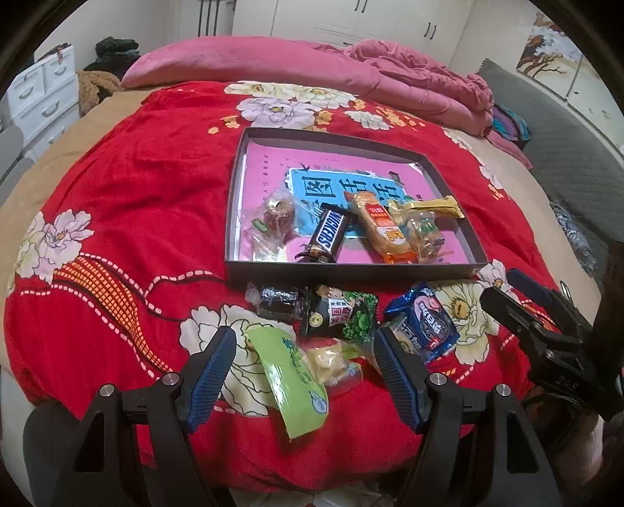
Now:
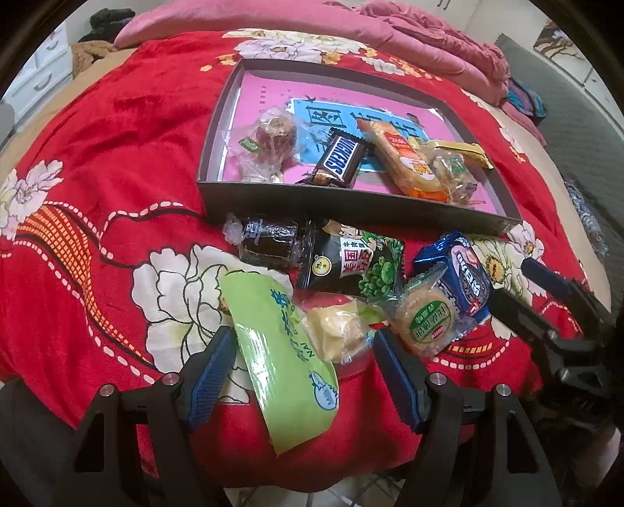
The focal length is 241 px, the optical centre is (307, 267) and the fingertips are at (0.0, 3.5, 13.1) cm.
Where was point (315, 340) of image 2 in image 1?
[312, 370]
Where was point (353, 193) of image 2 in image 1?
[338, 266]
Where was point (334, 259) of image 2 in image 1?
[324, 314]
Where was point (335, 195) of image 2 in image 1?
[325, 268]
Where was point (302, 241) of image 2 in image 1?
[301, 301]
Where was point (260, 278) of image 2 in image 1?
[274, 330]
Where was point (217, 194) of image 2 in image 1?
[239, 267]
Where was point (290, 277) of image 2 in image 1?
[293, 327]
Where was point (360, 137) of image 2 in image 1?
[346, 207]
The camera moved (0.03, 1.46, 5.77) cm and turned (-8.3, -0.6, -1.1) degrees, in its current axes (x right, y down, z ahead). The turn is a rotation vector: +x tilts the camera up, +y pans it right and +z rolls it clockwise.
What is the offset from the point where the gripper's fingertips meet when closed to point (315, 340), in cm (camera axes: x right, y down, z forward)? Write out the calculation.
Same point in image 1: (312, 370)
Lens distortion: small
Without the rotation = (312, 370) rotated by (8.3, 0.6, 1.1) degrees = (313, 331)
Parallax in y = 331 - 340 = -9 px, too small to triangulate
Depth: about 10.7 cm
Right of the camera: about 0.4 cm
Down from the camera: about 3.4 cm
Offset = (right, down, depth) - fingertips = (0.4, 3.4, 10.7) - (0.0, 3.5, 13.1) = (0.4, -0.1, -2.4) cm
Would the fingertips close on that exact spot? yes
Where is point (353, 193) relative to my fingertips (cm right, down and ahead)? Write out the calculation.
Same point in image 1: (338, 266)
Lens distortion: too large to triangulate
Depth: about 13.4 cm
Right of the camera: about 2.7 cm
Down from the camera: about -4.3 cm
Offset = (right, down, depth) - fingertips = (2.7, -4.3, 13.4) - (0.0, 3.5, 13.1) = (2.7, -7.8, 0.3) cm
Would the fingertips close on that exact spot? no
